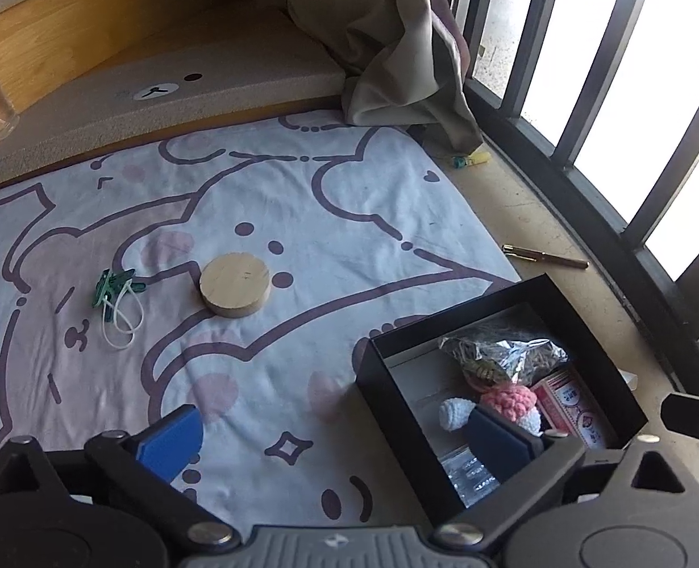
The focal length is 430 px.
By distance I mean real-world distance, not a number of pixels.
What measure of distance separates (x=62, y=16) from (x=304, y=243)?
582 mm

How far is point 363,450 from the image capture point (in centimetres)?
30.9

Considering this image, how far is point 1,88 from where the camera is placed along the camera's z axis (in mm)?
418

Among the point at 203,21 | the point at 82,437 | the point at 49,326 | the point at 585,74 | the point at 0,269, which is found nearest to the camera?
the point at 82,437

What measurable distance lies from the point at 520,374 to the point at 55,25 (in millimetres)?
800

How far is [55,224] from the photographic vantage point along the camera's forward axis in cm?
42.8

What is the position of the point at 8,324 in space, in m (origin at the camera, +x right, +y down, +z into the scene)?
(-0.357, 0.036, 0.337)

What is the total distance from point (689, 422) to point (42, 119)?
76.4 centimetres

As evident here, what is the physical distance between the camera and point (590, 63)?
0.414 metres

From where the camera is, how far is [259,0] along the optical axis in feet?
2.664

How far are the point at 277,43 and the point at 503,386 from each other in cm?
63.5

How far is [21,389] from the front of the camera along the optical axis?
0.981ft

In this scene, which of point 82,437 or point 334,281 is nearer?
point 82,437

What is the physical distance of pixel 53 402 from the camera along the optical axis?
29.8 centimetres

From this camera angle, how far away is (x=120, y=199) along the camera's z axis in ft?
1.507

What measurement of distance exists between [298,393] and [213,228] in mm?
208

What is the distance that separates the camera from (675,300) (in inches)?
14.86

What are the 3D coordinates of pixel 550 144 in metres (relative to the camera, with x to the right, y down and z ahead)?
(0.285, -0.201, 0.533)

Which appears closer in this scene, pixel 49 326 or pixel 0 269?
pixel 49 326

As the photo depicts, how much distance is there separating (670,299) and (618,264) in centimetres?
7.9

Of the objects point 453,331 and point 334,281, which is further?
point 334,281

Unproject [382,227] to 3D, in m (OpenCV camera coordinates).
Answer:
(0.036, -0.062, 0.461)

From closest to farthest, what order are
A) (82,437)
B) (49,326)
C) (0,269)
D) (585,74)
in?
(82,437) → (49,326) → (0,269) → (585,74)
